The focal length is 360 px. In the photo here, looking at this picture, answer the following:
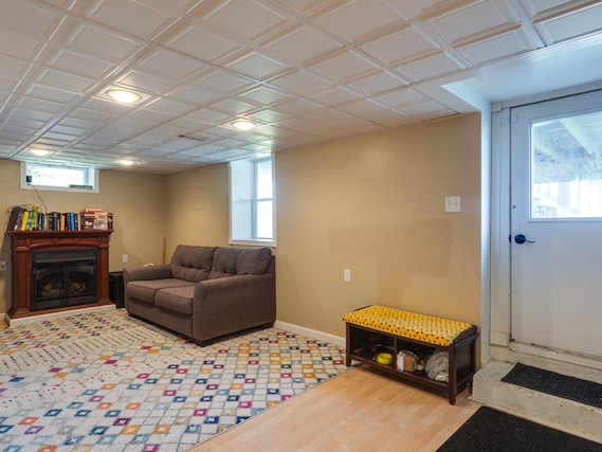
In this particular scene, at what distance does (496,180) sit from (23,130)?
13.5ft

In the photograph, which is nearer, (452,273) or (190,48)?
(190,48)

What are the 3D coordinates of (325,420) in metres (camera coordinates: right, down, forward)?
(0.15, 1.23, 2.29)

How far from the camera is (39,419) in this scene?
2.25 metres

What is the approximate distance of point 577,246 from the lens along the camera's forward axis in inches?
103

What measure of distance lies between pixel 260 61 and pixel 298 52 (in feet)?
0.74

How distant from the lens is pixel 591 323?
256 centimetres

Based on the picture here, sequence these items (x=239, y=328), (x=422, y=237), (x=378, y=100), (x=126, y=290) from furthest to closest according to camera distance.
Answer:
(x=126, y=290)
(x=239, y=328)
(x=422, y=237)
(x=378, y=100)

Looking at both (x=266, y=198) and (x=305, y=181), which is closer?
(x=305, y=181)

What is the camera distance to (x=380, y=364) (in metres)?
2.87

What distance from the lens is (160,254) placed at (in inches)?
242

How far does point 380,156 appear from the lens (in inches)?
132

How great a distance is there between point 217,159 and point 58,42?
9.90 ft

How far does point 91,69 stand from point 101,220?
3.68 meters

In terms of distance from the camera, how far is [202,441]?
2.04 m

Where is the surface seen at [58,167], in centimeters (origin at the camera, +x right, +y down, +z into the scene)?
(-347, -83, 512)

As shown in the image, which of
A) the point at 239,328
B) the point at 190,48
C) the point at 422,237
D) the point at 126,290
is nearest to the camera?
the point at 190,48

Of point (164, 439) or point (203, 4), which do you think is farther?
point (164, 439)

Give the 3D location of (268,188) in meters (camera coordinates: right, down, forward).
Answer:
(-0.45, -0.51, 4.93)

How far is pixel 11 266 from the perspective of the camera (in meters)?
4.67

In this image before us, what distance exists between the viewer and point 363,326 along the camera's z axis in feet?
9.65

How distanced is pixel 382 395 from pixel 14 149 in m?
4.59

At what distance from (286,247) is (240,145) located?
1259 millimetres
